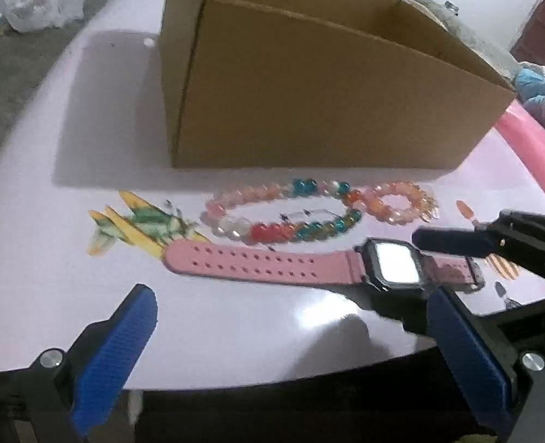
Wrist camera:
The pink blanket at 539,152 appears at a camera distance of 409 mm.
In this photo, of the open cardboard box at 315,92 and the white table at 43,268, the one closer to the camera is the white table.
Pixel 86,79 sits 241 mm from the camera.
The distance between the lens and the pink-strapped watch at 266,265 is 191 mm.
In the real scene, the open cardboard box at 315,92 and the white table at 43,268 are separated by 184 mm, point to point.
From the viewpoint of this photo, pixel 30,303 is 133 mm away.
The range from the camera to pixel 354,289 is 201 mm.
